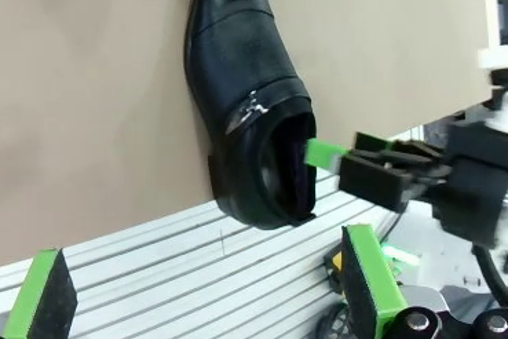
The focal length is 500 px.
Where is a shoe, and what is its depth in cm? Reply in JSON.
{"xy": [249, 101], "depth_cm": 44.3}
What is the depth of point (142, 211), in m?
0.461
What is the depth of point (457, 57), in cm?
79.8
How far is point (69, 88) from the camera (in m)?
0.418
